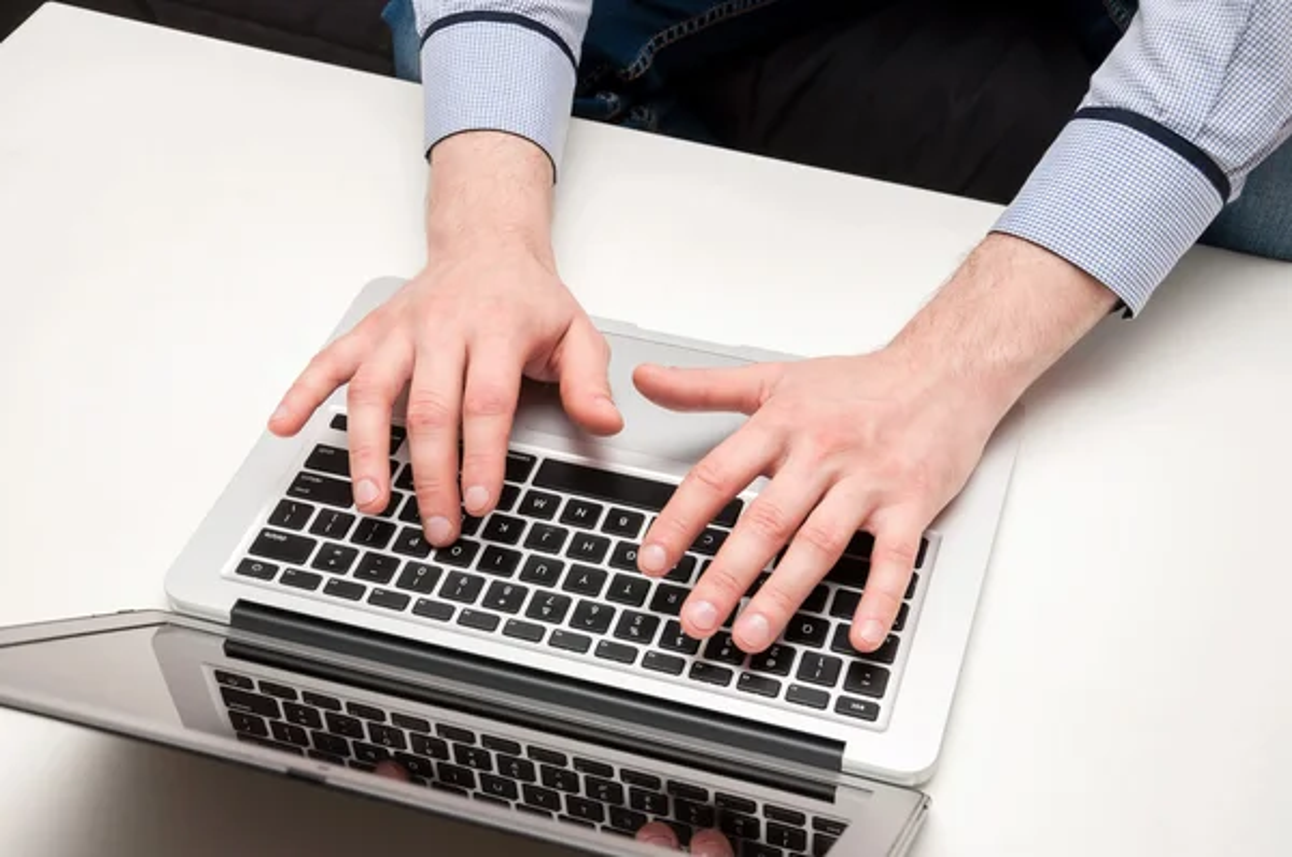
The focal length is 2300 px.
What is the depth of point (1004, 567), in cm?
93.9
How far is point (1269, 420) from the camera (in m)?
1.000
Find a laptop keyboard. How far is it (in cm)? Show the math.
Pixel: (569, 582)
Edges: (272, 511), (905, 653)
Apparent size = √((905 − 272)² + (653 − 511)²) = 649 px
Real size ≈ 25.8 cm
Depth = focal length × real size / apparent size = 2300 × 25.8 / 649 = 91.4 cm
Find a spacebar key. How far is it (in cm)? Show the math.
Pixel: (616, 487)
Edges: (535, 474), (739, 513)
Apparent size = √((739 − 535)² + (513 − 474)²) = 208 px
Real size ≈ 8.6 cm
Depth = focal length × real size / apparent size = 2300 × 8.6 / 208 = 95.1 cm
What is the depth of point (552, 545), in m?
0.922
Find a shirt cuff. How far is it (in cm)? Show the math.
Pixel: (1116, 203)
Edges: (1006, 209), (1224, 201)
Apparent size = √((1224 − 1006)² + (209 − 201)²) = 218 px
Real size ≈ 9.8 cm
Depth = focal length × real size / apparent size = 2300 × 9.8 / 218 = 103.4 cm
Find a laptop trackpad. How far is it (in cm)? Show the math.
Pixel: (638, 408)
Edges: (517, 414), (741, 414)
Apparent size = 741 − 517 = 224 px
Real size ≈ 9.6 cm
Depth = focal length × real size / apparent size = 2300 × 9.6 / 224 = 98.6 cm
